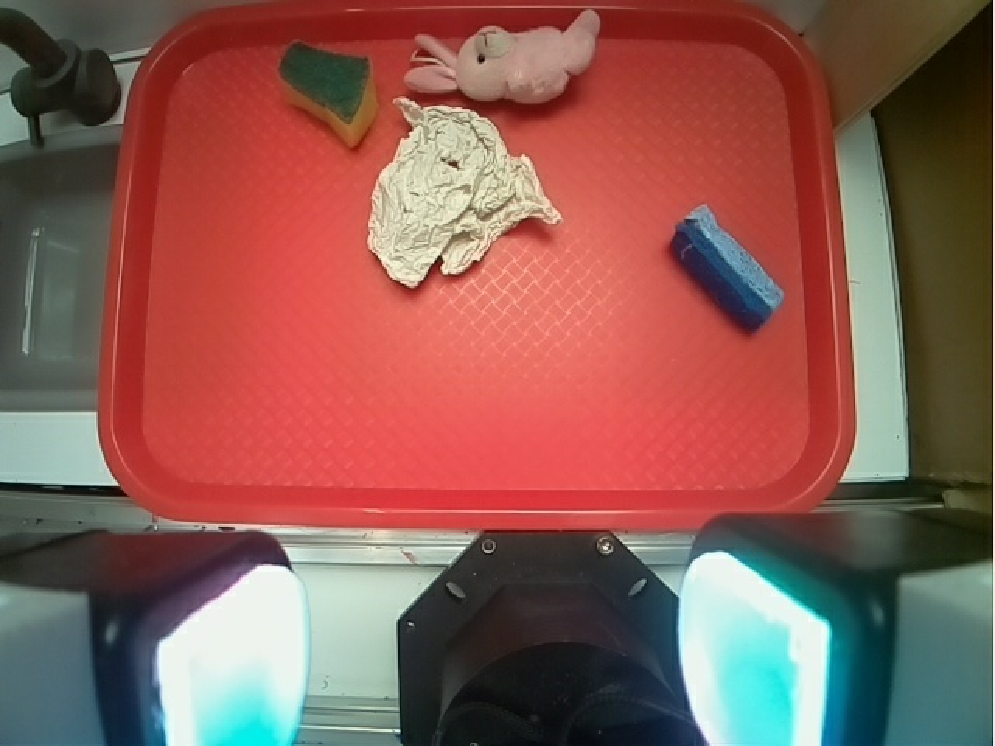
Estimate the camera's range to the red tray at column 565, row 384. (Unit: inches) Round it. around 11 in
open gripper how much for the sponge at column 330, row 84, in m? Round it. around 0.04 m
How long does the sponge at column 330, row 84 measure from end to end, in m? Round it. around 0.06 m
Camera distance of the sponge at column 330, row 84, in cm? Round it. around 27 cm
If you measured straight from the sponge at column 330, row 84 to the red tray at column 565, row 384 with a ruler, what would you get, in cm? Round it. around 21 cm
